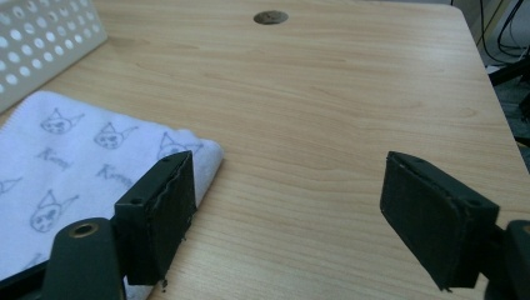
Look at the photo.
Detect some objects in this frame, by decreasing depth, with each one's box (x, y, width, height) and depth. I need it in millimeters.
- black cable: [498, 0, 26, 58]; 1181 mm
- white perforated plastic basket: [0, 0, 108, 111]; 280 mm
- white printed cloth: [0, 91, 224, 189]; 181 mm

